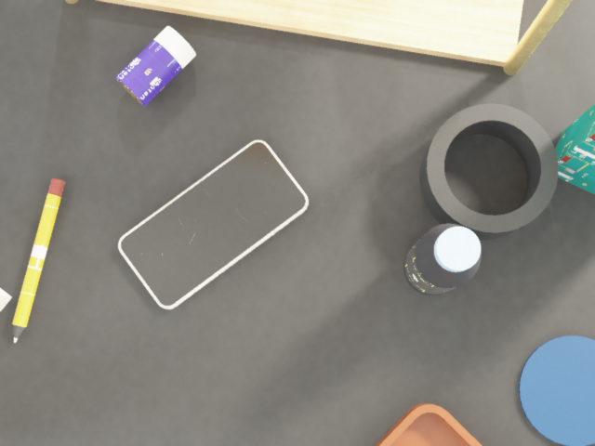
Say the depth of the phone near 213,224. I need it in cm. 79.7 centimeters.
What's the z-distance of the battery near 156,66 from the camera in cm? 79.1 centimeters.
From this vantage point, how far off is the bottle near 442,259 in cm? 66.2 centimeters.
Please report the distance between the lens and pixel 82,151. I need it in cm. 81.4 centimeters.
